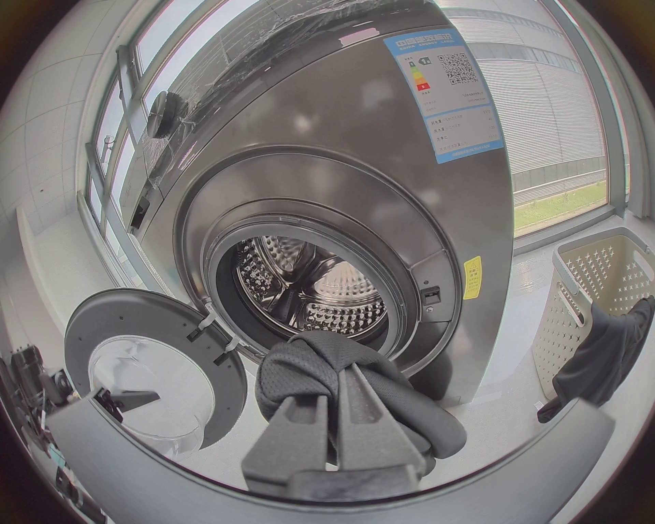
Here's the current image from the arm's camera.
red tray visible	Nope.
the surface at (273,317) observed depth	399 mm.
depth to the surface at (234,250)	279 mm.
